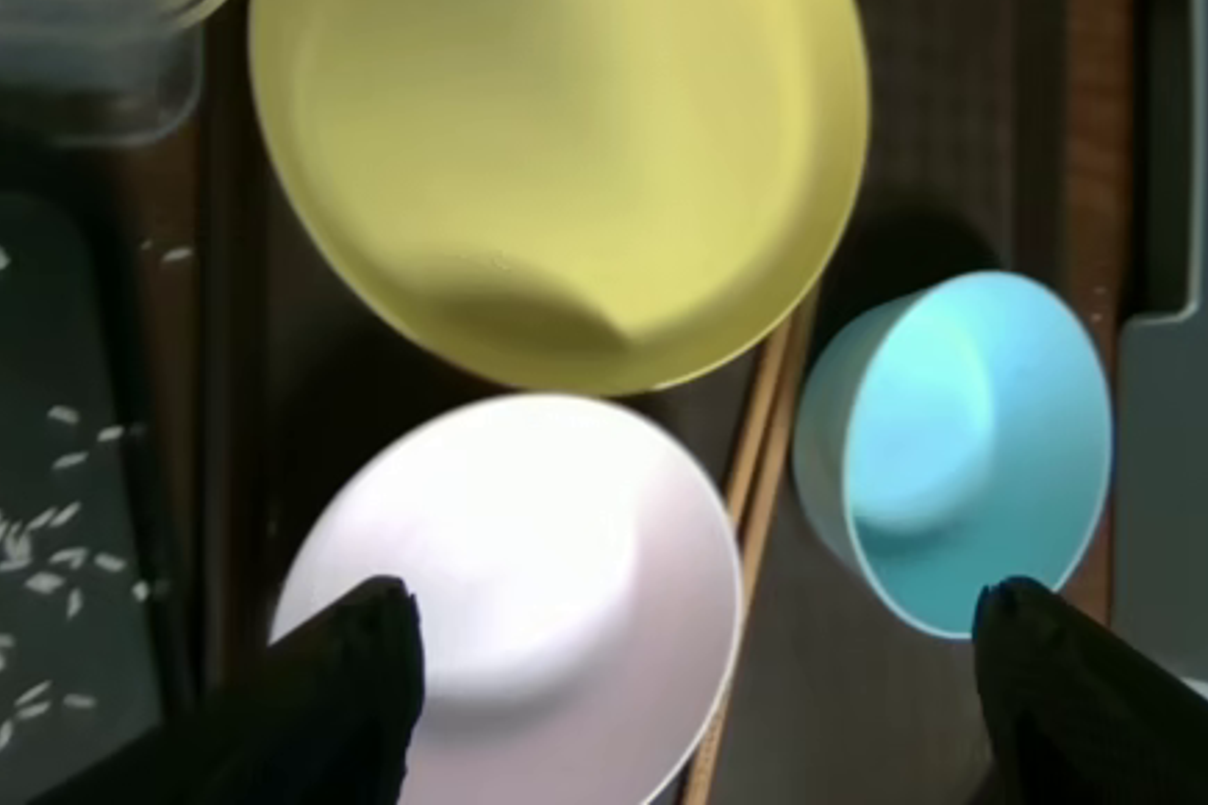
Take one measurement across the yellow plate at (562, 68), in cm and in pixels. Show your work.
Real size ≈ 18.3 cm
Edge pixels: (259, 99), (865, 99)
Size in pixels = 865 − 259 = 606 px
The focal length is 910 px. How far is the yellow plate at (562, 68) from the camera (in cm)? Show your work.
Distance = focal length × real size ÷ size in pixels = 910 × 18.3 ÷ 606 = 27.5 cm
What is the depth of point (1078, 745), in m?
0.075
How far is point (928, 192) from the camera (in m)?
0.344
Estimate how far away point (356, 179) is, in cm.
24.3
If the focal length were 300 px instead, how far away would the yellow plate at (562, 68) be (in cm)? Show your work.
Distance = focal length × real size ÷ size in pixels = 300 × 18.3 ÷ 606 = 9.1 cm
